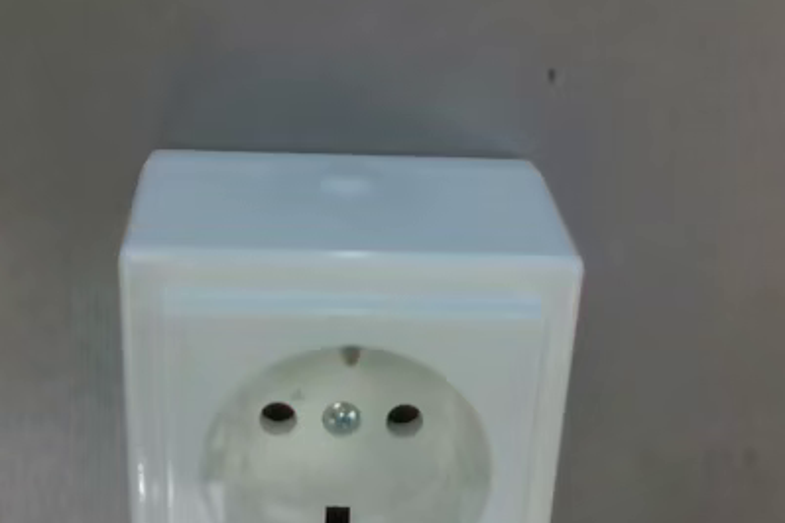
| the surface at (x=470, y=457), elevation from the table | 0.044 meters |
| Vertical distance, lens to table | 0.187 meters |
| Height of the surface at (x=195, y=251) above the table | 0.047 meters |
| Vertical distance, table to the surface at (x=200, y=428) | 0.050 meters |
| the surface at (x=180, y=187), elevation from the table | 0.023 meters |
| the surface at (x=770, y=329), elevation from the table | 0.000 meters |
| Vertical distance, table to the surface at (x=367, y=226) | 0.038 meters |
